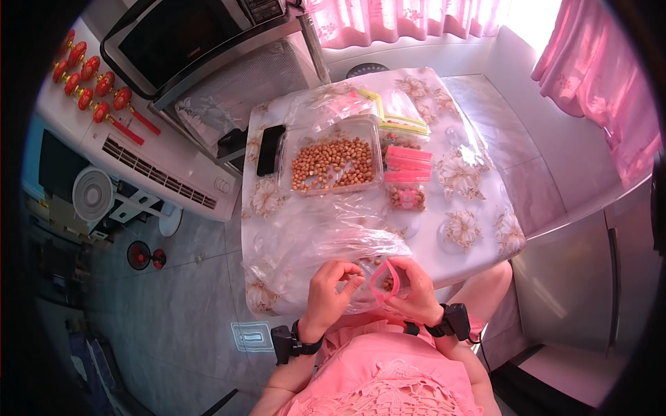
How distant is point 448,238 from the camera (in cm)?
39.5

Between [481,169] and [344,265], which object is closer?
[344,265]

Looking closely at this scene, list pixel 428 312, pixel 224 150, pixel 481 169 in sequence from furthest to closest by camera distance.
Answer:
pixel 224 150, pixel 481 169, pixel 428 312

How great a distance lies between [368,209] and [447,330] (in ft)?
0.904

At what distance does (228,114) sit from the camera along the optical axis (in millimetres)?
574

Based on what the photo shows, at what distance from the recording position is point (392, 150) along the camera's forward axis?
0.423m

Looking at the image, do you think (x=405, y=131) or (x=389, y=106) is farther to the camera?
(x=389, y=106)

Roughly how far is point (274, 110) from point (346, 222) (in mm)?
457

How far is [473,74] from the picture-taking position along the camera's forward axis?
123.2 cm

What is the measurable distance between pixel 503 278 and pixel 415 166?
0.374m

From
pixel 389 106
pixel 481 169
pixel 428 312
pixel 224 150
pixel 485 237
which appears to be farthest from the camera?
pixel 224 150

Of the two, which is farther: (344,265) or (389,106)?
(389,106)

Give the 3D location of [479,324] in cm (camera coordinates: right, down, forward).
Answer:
(34.2, 30.7, 39.5)

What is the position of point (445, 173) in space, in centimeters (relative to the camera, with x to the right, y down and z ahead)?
(22.7, -6.8, 43.8)

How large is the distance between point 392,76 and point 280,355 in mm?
759

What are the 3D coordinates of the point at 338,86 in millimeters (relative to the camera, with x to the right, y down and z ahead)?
(-18, -358, 577)

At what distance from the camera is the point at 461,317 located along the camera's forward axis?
0.917ft

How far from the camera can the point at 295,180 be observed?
482 mm

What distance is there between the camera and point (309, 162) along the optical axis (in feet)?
1.612

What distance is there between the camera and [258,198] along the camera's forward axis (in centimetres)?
50.0

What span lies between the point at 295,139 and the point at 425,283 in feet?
1.487

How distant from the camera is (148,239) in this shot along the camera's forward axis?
1283 mm

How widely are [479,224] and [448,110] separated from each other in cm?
31.6
